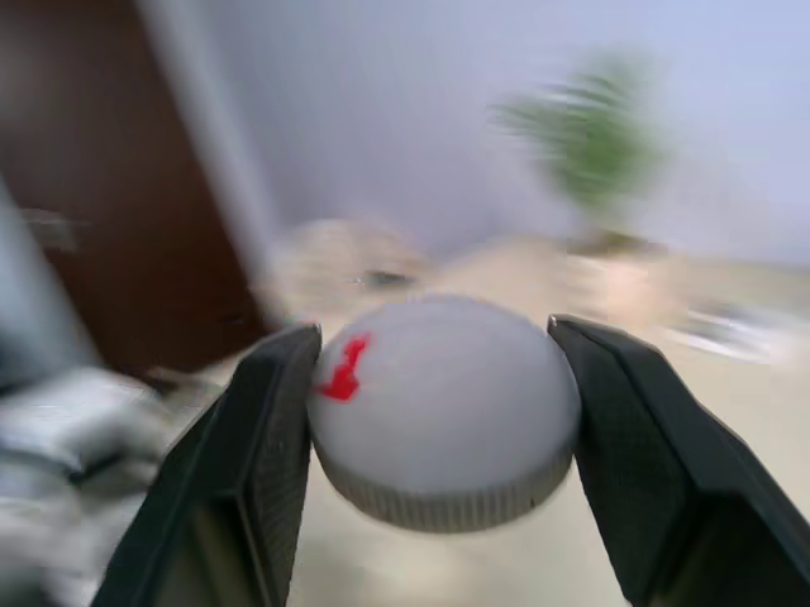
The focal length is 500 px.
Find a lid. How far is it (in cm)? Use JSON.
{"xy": [443, 410], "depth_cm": 8.1}
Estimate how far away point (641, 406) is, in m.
0.066
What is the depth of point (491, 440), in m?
0.077
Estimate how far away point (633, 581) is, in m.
0.068
